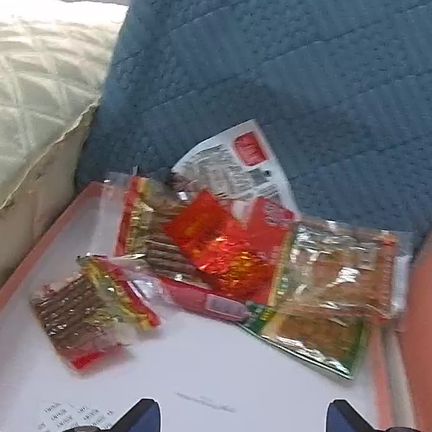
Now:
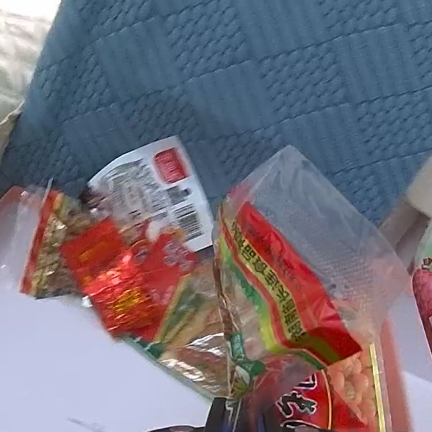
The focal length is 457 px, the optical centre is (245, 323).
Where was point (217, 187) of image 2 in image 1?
[297, 167]
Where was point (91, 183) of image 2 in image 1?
[175, 169]
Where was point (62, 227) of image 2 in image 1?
[149, 210]
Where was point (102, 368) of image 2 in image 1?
[205, 345]
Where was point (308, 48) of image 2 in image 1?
[370, 26]
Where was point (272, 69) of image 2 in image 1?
[339, 48]
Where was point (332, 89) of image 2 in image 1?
[396, 62]
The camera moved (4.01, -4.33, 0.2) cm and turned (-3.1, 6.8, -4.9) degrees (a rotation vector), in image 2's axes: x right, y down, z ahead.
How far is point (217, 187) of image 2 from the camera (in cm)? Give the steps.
Match in image 1: (297, 167)
Lens distortion: too large to triangulate
Depth: about 40.3 cm
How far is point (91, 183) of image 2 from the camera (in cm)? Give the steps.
Match in image 1: (175, 169)
Lens distortion: too large to triangulate
Depth: about 37.1 cm
